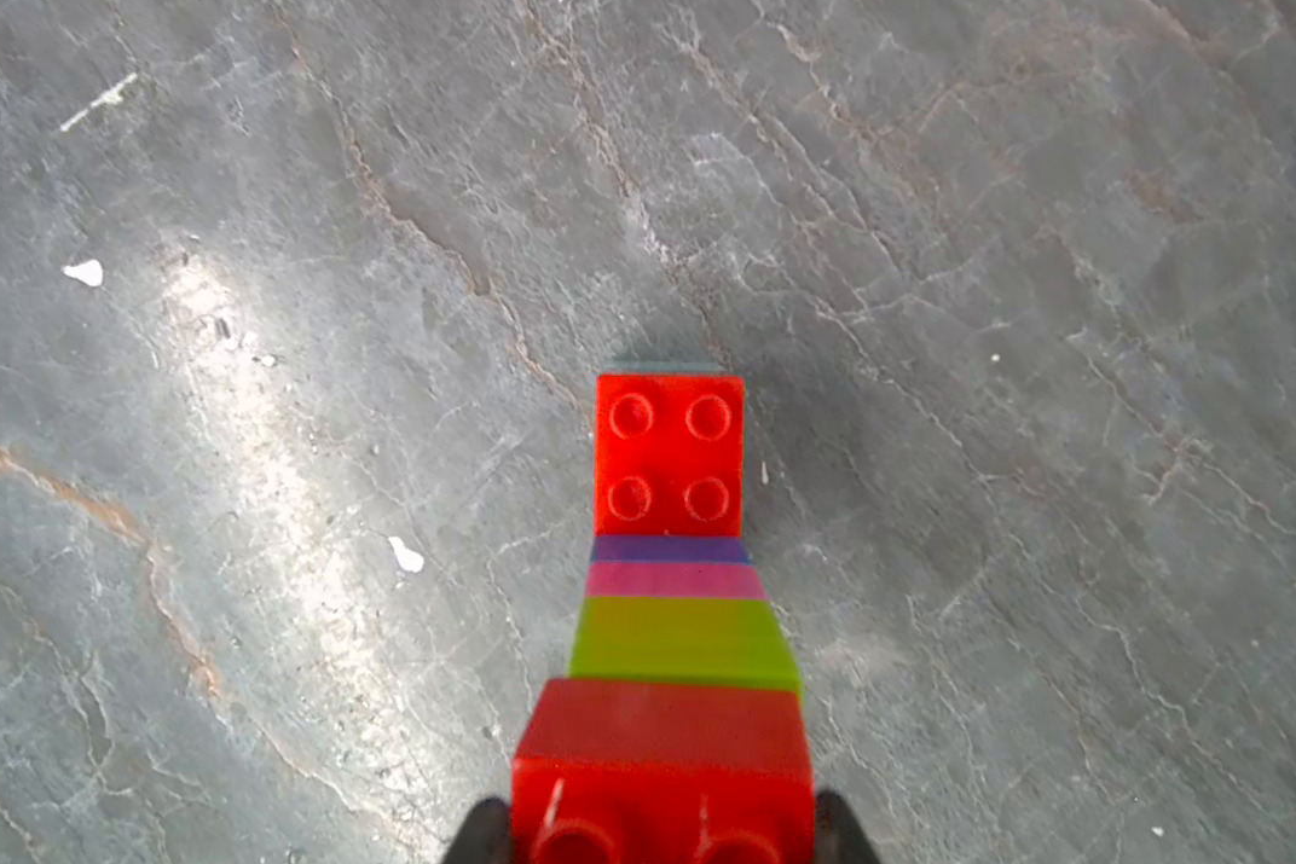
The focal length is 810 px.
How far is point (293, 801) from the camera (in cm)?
23.5
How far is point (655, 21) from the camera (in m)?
0.225
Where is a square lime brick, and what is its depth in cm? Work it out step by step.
Location: (667, 642)
Endpoints: (578, 631), (787, 647)
Apparent span = √((787 - 578)² + (647 - 631)²) = 210 px
Physical span ≈ 3.1 cm
Distance = focal length × physical span / apparent span = 810 × 3.1 / 210 = 12.0 cm
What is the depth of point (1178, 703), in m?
0.233
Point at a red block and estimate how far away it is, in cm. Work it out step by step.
Location: (667, 415)
Endpoints: (596, 453), (742, 456)
Apparent span = √((742 - 596)² + (456 - 453)²) = 146 px
Physical span ≈ 3.2 cm
Distance = focal length × physical span / apparent span = 810 × 3.2 / 146 = 17.8 cm
